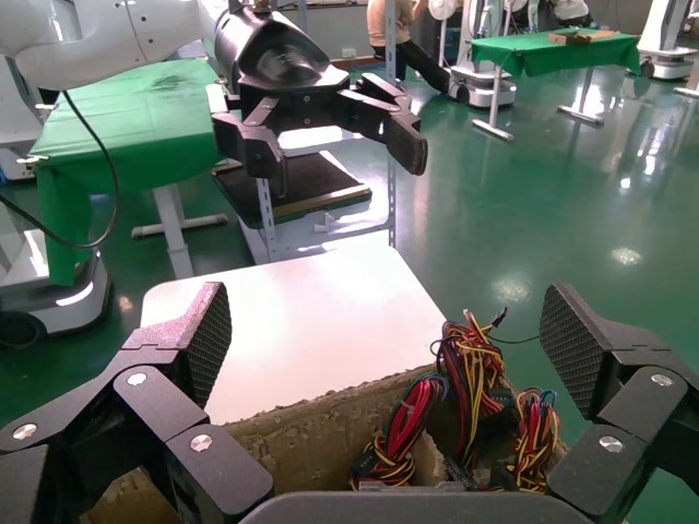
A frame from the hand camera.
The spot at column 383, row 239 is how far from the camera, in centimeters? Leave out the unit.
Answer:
181.5
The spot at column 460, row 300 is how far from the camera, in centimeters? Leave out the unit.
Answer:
198.0
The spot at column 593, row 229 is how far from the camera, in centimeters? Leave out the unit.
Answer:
240.2
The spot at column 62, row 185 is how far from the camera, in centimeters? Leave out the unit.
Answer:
131.9
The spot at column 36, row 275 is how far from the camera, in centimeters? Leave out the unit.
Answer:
175.5
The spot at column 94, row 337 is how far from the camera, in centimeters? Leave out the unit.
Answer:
190.9
